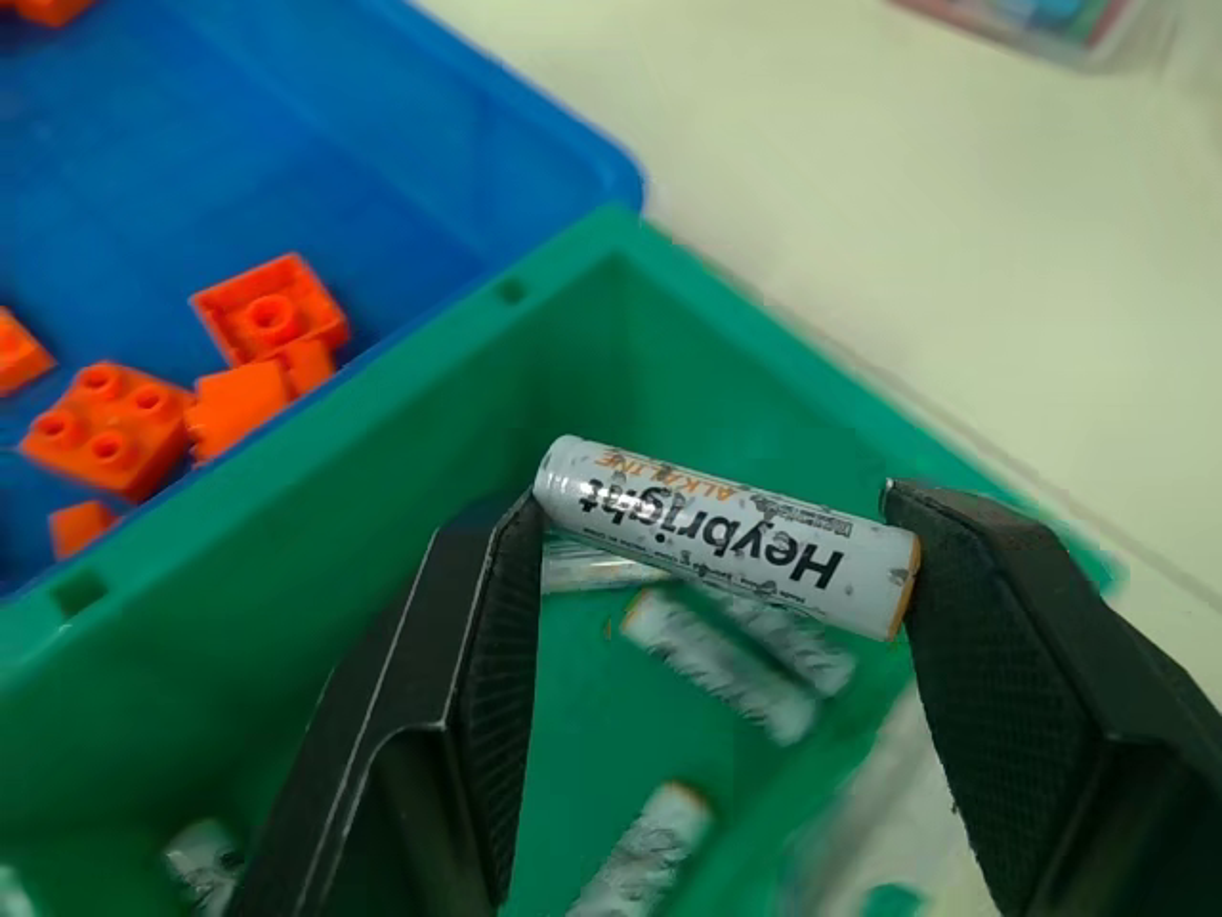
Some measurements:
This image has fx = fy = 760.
Could you estimate the x, y, z coordinates of the battery relative to the camera? I'd like them in cm, and the axes are x forward, y left, z up.
(9.0, -1.8, -1.1)
